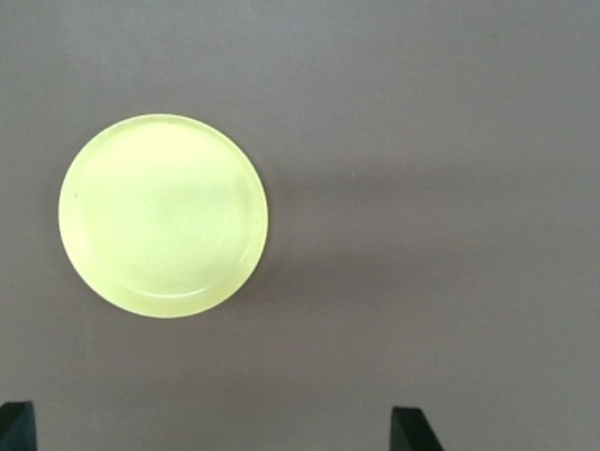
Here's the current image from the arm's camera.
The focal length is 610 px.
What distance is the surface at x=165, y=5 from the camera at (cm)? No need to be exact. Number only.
50
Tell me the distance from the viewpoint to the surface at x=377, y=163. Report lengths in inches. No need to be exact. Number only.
22
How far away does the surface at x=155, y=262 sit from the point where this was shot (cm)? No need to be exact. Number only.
55
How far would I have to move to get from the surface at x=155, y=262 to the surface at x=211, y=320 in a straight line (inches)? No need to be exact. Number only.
3
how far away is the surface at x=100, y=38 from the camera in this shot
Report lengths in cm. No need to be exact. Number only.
50
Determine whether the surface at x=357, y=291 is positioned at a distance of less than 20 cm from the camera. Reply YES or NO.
NO
